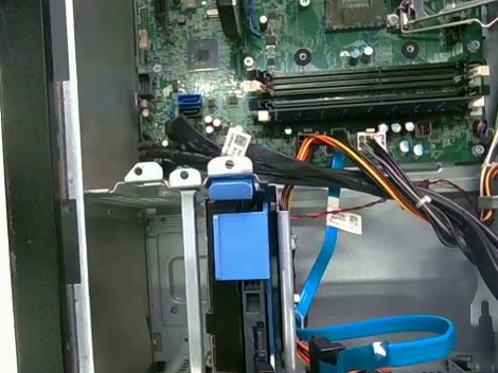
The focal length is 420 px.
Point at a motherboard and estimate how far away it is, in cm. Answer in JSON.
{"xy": [280, 57], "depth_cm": 30.1}
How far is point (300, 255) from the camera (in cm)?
32.0
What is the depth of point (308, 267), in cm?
32.0
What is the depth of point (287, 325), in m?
0.175
